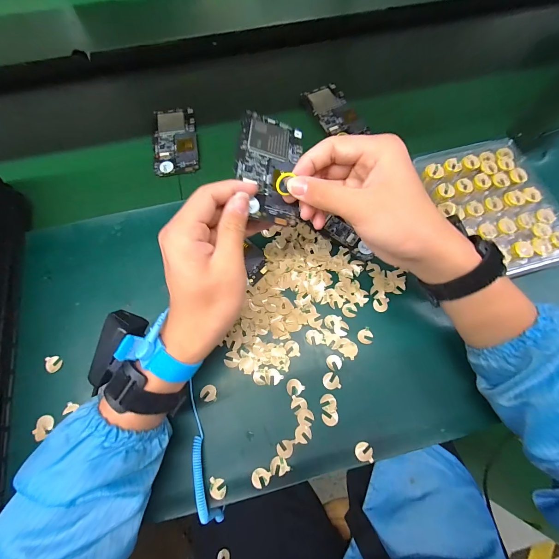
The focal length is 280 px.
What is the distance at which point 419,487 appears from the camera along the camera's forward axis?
16.58 inches

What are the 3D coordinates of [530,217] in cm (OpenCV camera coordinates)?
(29.7, -7.3, 33.5)

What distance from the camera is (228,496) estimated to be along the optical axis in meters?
0.28

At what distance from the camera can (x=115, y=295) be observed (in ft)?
1.16

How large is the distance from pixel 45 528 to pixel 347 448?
25.5 centimetres

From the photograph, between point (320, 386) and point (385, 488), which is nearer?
point (320, 386)

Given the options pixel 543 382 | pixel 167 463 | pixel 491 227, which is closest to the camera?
pixel 543 382

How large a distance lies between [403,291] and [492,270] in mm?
122

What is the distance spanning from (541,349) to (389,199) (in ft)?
0.57

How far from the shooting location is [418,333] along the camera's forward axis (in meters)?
0.34

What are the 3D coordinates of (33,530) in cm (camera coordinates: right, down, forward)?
(-17.4, 17.8, 20.1)

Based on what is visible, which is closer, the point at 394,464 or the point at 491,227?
the point at 491,227

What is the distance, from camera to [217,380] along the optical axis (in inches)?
12.47

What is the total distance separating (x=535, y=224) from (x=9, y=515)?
56.2 centimetres

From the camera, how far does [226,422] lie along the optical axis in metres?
0.30

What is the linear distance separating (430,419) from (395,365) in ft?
0.20

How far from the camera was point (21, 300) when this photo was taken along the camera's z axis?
0.34m

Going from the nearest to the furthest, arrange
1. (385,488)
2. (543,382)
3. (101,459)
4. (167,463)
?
(101,459), (543,382), (167,463), (385,488)

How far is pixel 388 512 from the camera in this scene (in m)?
0.41

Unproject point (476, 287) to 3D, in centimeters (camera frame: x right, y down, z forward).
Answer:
(16.0, 0.7, 23.0)

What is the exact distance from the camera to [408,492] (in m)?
0.42

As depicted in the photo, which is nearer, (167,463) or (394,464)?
(167,463)

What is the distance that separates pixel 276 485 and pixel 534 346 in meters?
0.27
